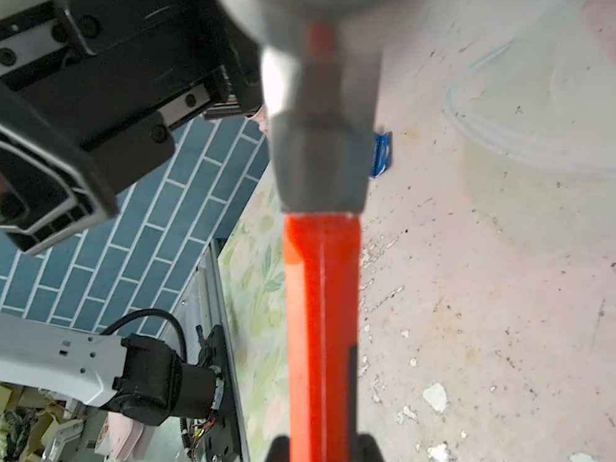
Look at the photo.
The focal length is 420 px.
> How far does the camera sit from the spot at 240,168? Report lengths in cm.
75.7 centimeters
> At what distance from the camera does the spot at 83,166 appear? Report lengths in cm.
11.6 centimeters
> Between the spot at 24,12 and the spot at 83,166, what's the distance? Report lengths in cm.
6.3 centimeters
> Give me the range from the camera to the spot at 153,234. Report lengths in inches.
30.7 inches
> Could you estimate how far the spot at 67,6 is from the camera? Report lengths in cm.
13.4 centimeters
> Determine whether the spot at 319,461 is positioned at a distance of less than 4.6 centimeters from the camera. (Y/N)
N
